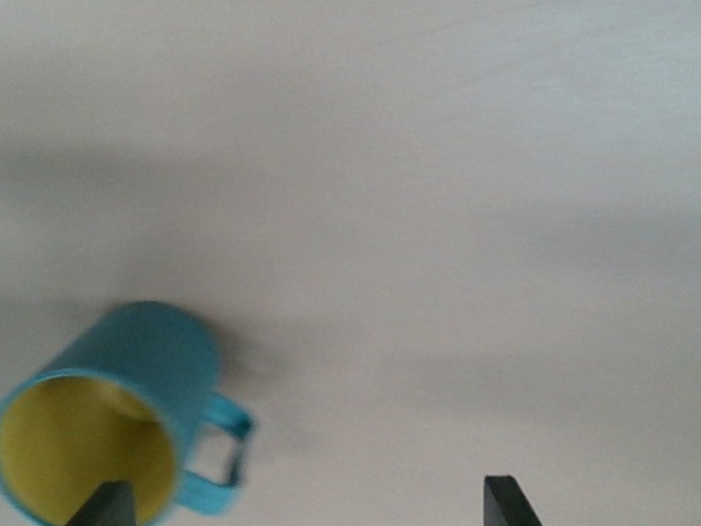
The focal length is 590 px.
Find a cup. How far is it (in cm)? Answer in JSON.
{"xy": [120, 407], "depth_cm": 32.4}
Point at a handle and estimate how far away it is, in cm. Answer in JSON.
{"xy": [211, 499], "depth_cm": 30.8}
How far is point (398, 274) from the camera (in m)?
0.328
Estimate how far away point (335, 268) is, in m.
0.327
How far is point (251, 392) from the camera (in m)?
0.345
